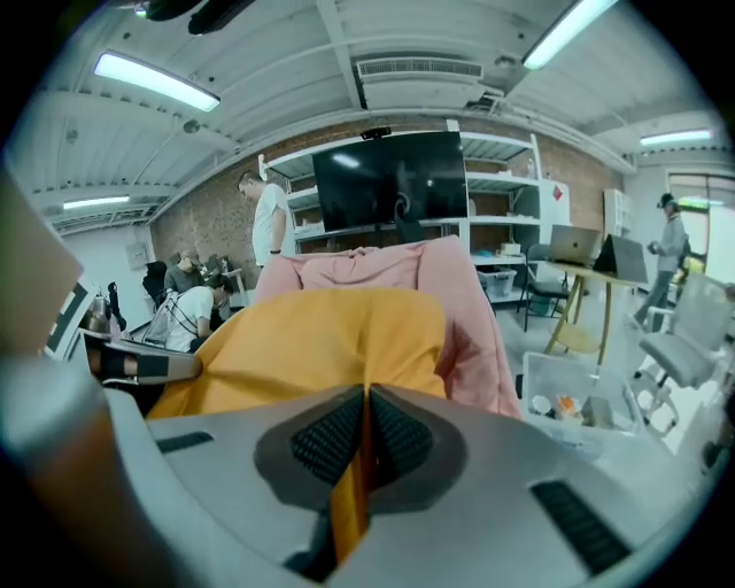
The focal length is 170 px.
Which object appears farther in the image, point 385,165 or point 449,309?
point 385,165

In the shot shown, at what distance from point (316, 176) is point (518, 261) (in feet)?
7.240

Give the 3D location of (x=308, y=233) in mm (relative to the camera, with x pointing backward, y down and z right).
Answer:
(-1695, -652, -594)

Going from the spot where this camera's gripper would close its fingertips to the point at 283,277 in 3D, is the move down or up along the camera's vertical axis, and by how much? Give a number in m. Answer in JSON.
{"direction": "up", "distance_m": 0.114}

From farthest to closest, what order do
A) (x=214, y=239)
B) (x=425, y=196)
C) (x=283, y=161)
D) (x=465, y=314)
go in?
1. (x=214, y=239)
2. (x=283, y=161)
3. (x=425, y=196)
4. (x=465, y=314)

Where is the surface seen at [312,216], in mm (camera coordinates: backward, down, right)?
(-2224, -1108, -729)

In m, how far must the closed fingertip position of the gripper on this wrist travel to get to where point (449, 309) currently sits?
0.321

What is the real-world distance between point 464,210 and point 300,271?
1.339 meters

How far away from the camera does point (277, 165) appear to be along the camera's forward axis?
152.0cm

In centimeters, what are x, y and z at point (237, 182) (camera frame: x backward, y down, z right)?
(-214.4, -186.9, -209.4)

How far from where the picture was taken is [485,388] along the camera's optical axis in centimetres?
23.8

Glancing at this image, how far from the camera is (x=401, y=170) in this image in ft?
3.882

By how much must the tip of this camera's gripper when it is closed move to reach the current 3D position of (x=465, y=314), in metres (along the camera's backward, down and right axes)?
(-0.226, -0.016, 0.215)

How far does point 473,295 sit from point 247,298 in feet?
10.995

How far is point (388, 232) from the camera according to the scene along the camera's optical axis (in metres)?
2.115

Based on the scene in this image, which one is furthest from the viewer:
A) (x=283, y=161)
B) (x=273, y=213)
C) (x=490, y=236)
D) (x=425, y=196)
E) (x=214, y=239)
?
(x=214, y=239)

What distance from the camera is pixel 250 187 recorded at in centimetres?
107.9

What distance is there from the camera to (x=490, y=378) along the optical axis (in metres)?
0.243

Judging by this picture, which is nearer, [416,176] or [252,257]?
[416,176]

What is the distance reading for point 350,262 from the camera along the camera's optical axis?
52.1cm

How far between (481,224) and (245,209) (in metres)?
3.511

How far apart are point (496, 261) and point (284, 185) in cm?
282.2

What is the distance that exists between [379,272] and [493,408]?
0.406m

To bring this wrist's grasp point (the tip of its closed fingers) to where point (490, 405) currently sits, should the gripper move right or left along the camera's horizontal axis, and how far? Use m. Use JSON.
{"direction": "right", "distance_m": 0.206}

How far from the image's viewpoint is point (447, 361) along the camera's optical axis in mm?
339

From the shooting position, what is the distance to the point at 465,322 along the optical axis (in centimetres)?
32.5

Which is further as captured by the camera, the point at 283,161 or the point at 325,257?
the point at 283,161
